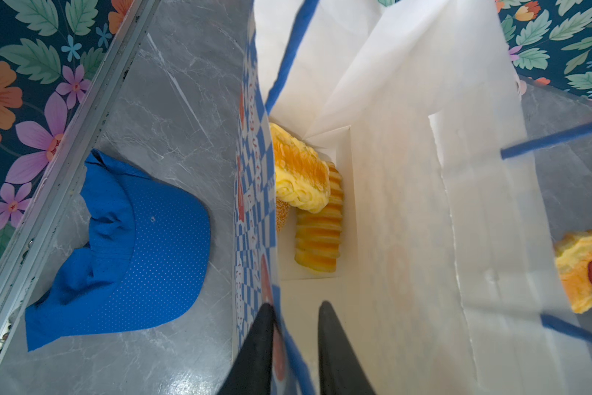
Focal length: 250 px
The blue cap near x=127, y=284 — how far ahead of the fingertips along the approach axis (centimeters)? About 13.9cm.
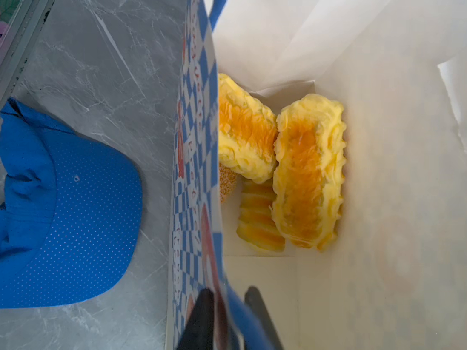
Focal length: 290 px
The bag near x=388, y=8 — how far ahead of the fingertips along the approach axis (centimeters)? About 12.6cm.
